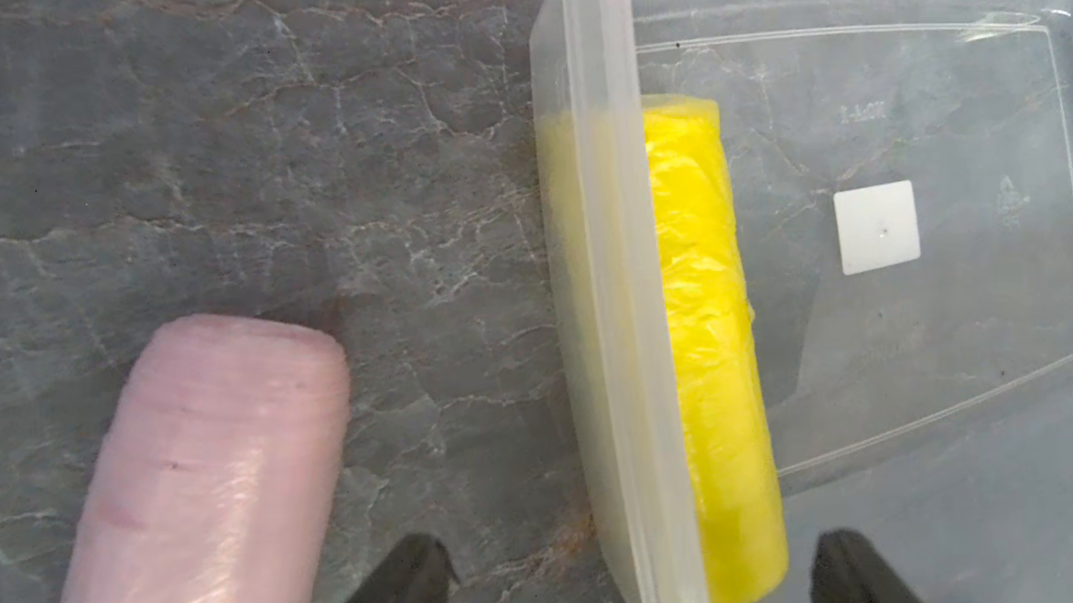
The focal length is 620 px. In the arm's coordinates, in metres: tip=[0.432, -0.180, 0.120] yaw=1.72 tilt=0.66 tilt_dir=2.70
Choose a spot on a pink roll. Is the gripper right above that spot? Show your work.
Pink roll: pixel (188, 588)
Where the gripper would land: (484, 415)
Offset right in the image ≈ -0.067 m
Offset up in the image ≈ -0.016 m
Image right, in the arm's axes = (cos(yaw), sin(yaw)) = (cos(1.72), sin(1.72)) = (-0.149, 0.989)
Image up, in the arm's axes = (-sin(yaw), cos(yaw)) = (-0.989, -0.149)
Move = offset right × image right + offset up × image up = -0.067 × (-0.149, 0.989) + (-0.016) × (-0.989, -0.149) = (0.026, -0.064) m
New position = tip + move = (0.432, -0.180) + (0.026, -0.064) = (0.458, -0.244) m
Distance to move = √(0.026² + (-0.064)²) = 0.069 m
Lined up (within 0.02 m)? 0.069 ≥ 0.02, so no
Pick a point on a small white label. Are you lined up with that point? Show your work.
Small white label: pixel (878, 211)
Where the gripper would land: (484, 415)
Offset right in the image ≈ 0.155 m
Offset up in the image ≈ 0.063 m
Image right, in the arm's axes = (cos(yaw), sin(yaw)) = (cos(1.72), sin(1.72)) = (-0.149, 0.989)
Image up, in the arm's axes = (-sin(yaw), cos(yaw)) = (-0.989, -0.149)
Move = offset right × image right + offset up × image up = 0.155 × (-0.149, 0.989) + 0.063 × (-0.989, -0.149) = (-0.085, 0.144) m
New position = tip + move = (0.432, -0.180) + (-0.085, 0.144) = (0.347, -0.036) m
Distance to move = √((-0.085)² + 0.144²) = 0.167 m
Lined up (within 0.02 m)? 0.167 ≥ 0.02, so no
